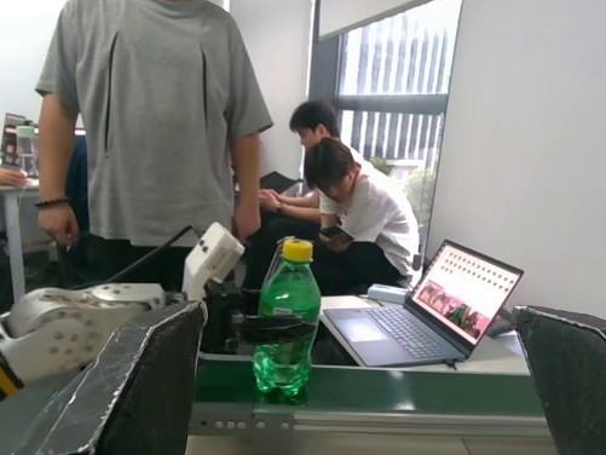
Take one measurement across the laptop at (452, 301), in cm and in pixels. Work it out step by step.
Physical span ≈ 40.6 cm
Opposite edges: (358, 356), (512, 267)
Span in pixels = √((512 - 358)² + (356 - 267)²) = 178 px
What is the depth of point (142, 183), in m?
1.091
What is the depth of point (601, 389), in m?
0.075
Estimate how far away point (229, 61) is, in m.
1.098
